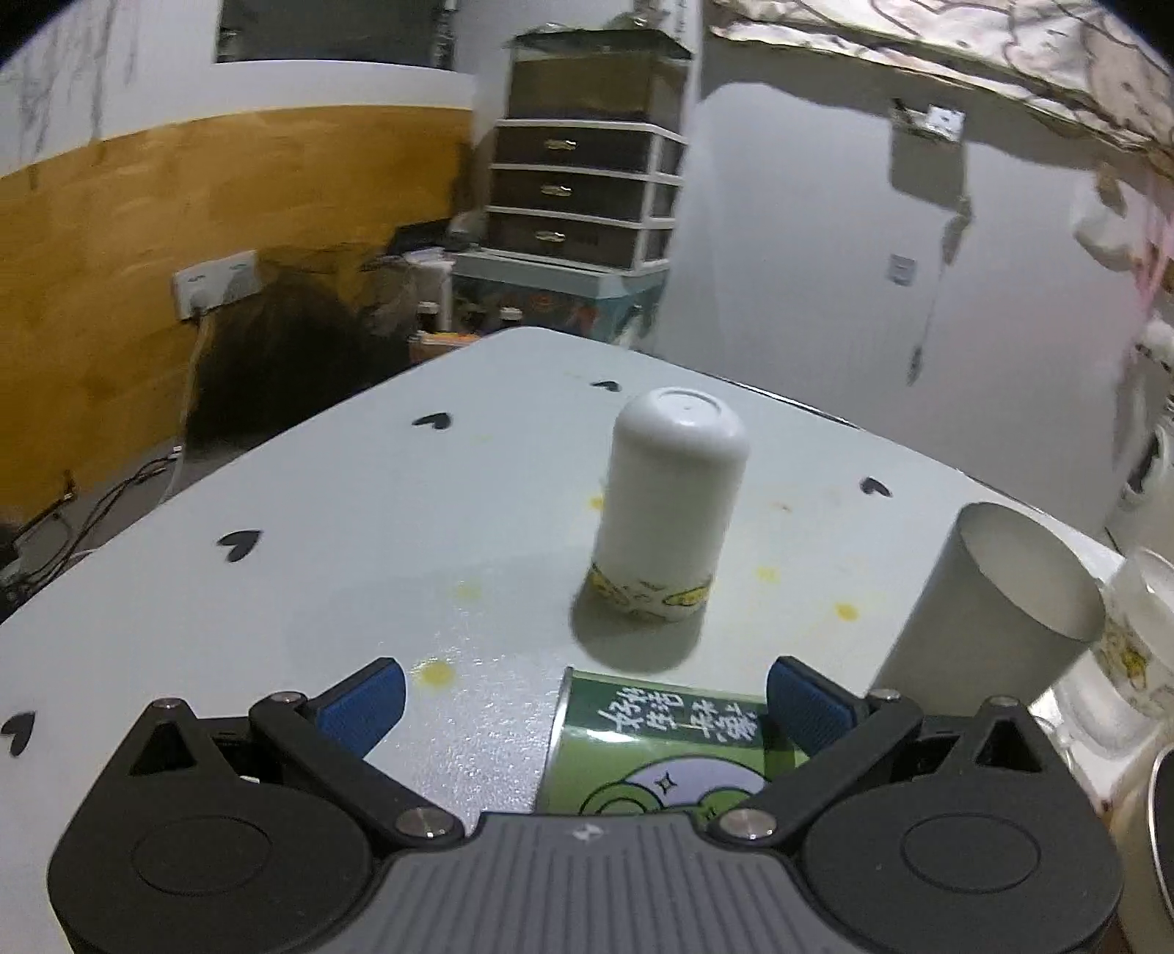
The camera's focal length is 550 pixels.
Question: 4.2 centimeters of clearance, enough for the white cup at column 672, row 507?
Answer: No.

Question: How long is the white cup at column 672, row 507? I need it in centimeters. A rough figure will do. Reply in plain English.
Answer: I'd say 11 centimeters.

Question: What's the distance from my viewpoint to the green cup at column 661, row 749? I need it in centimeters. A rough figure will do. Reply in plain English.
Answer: About 14 centimeters.

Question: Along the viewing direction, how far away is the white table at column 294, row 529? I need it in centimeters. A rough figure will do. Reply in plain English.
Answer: It's about 30 centimeters away.

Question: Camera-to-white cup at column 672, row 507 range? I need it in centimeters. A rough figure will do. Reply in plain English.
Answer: Looks like 24 centimeters.

